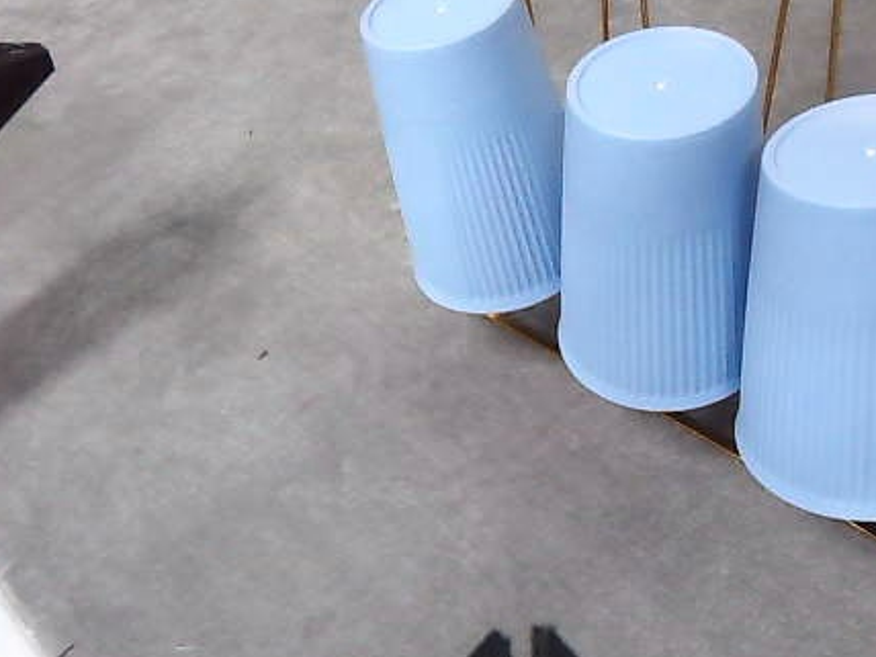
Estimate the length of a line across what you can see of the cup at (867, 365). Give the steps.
Actual size ≈ 12.6 cm
Edge pixels: (867, 95), (867, 520)
Size in pixels = 520 − 95 = 425 px
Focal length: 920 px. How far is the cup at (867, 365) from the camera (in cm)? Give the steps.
Distance from the camera = focal length × actual size / size in pixels = 920 × 12.6 / 425 = 27.3 cm
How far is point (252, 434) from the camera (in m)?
0.419
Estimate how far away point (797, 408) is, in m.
0.275
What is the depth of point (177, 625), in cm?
37.1
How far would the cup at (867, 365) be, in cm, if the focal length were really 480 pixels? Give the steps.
Distance from the camera = focal length × actual size / size in pixels = 480 × 12.6 / 425 = 14.2 cm
